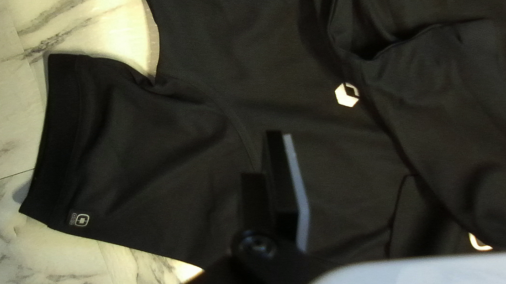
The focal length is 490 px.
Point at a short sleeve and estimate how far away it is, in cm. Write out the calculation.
Position in the image: (128, 152)
Edges: (117, 244), (157, 83)
Apparent size = √((157 - 117)² + (244 - 83)²) = 166 px
Actual size ≈ 15.3 cm
Depth = focal length × actual size / apparent size = 490 × 15.3 / 166 = 45.2 cm
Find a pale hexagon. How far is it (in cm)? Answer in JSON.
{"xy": [348, 93], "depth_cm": 41.8}
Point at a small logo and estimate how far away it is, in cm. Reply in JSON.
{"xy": [80, 219], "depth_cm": 45.3}
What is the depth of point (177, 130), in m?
0.43
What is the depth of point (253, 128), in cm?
43.1
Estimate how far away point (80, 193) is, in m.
0.45
